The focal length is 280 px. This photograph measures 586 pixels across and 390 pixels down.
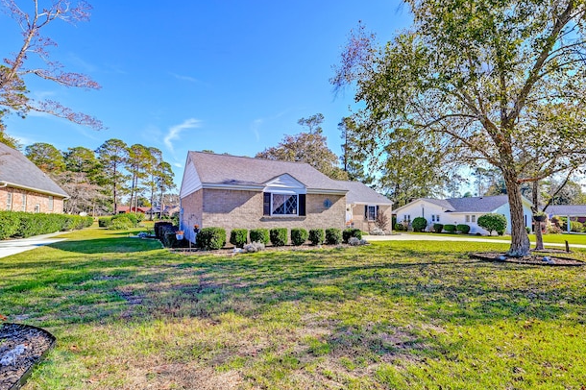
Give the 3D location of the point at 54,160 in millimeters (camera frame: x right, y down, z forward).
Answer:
(-30700, -4391, 36932)

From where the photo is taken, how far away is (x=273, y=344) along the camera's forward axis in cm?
351

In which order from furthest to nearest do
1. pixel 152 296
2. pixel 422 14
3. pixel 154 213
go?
pixel 154 213
pixel 422 14
pixel 152 296

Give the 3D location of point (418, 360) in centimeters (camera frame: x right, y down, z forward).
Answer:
(140, 184, 311)

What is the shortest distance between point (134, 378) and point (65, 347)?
1.30 m

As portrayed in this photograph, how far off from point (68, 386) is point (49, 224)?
21.4 m

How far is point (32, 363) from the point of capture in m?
2.94

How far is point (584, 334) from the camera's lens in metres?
3.85

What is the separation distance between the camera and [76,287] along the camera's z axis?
6.07 m

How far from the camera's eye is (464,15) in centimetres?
717

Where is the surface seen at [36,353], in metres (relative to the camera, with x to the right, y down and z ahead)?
(-2.81, 1.74, 3.17)

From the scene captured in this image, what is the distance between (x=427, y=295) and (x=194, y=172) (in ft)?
38.2

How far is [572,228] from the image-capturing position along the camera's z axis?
30773 millimetres

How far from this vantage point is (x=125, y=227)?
27.9m

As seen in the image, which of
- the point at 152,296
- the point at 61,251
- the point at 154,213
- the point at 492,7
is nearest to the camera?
the point at 152,296

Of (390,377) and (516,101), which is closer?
(390,377)

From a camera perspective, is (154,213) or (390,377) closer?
(390,377)

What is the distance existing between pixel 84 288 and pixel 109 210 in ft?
173

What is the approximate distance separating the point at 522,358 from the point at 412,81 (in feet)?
23.8

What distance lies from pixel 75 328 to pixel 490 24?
10367mm

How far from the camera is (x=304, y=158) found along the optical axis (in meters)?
33.6

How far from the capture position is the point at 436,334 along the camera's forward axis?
3.80 meters

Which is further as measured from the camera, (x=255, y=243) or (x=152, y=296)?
(x=255, y=243)
